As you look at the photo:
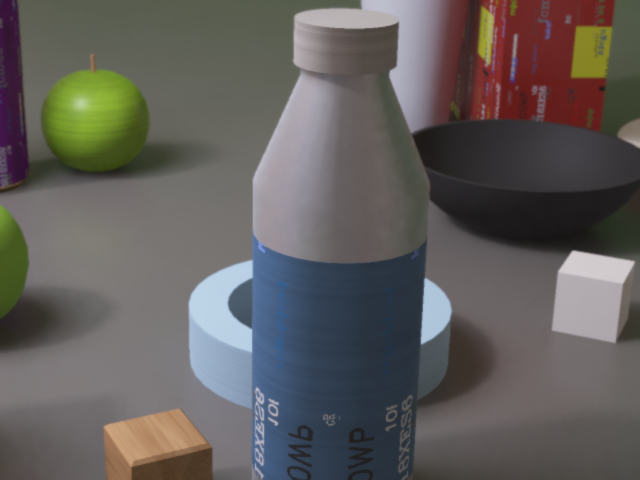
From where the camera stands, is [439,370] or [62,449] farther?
[439,370]

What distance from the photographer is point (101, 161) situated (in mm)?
700

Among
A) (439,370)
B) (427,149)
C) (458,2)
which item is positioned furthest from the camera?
(458,2)

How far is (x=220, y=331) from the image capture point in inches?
18.24

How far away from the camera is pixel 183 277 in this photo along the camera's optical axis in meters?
0.57

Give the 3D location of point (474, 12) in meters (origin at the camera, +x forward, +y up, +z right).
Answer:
(0.794, 0.151, 0.102)

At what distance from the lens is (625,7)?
1.30 metres

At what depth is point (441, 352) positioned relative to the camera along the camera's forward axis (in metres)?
0.47

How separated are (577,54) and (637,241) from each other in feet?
0.47

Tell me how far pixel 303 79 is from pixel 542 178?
0.38 m

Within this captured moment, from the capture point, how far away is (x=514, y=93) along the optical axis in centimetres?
72.7

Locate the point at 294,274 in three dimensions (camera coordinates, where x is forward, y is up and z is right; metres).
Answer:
(0.346, -0.010, -0.007)

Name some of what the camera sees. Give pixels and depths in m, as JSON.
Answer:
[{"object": "bottle", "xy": [338, 263], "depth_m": 0.341}]

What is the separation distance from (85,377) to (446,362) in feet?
0.47

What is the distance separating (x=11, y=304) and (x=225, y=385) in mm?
106

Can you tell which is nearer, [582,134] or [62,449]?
[62,449]

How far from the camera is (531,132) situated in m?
0.70

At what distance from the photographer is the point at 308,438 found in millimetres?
363
